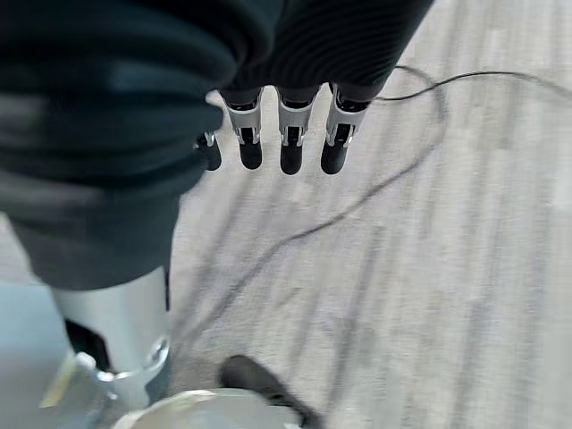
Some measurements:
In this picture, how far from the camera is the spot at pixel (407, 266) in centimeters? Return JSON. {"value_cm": 48.7}
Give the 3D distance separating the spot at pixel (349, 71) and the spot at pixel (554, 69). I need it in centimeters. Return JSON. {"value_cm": 79.3}
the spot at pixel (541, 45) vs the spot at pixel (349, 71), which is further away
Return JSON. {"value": "spot at pixel (541, 45)"}
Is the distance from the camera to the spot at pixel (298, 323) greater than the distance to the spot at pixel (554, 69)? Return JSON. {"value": false}
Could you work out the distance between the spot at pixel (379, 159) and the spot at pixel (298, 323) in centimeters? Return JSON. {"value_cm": 35.1}
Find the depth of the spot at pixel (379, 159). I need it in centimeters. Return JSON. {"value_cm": 55.9}
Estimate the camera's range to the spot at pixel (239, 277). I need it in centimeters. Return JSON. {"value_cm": 51.0}
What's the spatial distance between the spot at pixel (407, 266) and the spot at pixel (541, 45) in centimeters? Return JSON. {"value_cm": 58.7}
